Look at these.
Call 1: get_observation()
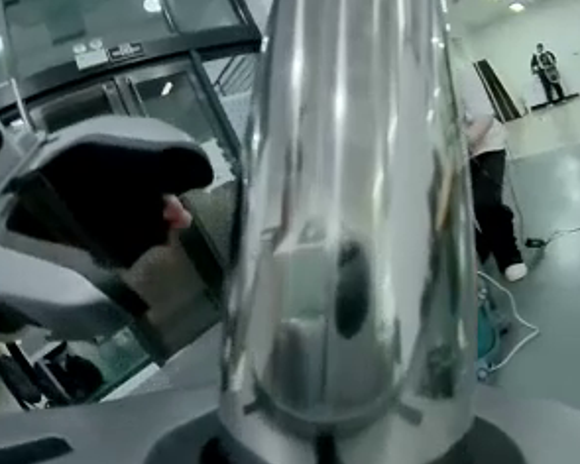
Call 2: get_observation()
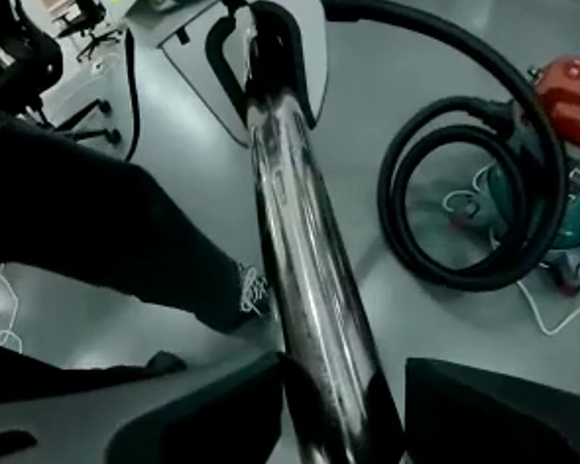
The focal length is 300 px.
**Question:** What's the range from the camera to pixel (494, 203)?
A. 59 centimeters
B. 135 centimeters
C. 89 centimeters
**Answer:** A

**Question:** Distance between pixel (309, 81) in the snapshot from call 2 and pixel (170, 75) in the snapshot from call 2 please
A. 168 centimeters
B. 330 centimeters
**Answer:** A

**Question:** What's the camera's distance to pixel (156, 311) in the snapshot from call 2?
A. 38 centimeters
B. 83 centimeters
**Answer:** B

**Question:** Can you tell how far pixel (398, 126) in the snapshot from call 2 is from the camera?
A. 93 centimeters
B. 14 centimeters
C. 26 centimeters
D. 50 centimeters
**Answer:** A

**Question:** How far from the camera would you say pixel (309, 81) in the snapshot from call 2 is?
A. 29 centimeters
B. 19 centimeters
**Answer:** B

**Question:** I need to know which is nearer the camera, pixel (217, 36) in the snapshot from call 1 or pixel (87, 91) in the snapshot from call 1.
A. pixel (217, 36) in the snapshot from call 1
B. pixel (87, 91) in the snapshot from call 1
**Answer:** B

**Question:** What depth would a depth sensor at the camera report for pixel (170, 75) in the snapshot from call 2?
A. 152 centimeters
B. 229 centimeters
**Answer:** A

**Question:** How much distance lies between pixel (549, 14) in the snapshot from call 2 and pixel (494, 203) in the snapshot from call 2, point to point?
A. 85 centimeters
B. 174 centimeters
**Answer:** B

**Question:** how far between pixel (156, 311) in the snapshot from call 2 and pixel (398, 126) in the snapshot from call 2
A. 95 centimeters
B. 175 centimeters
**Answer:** A

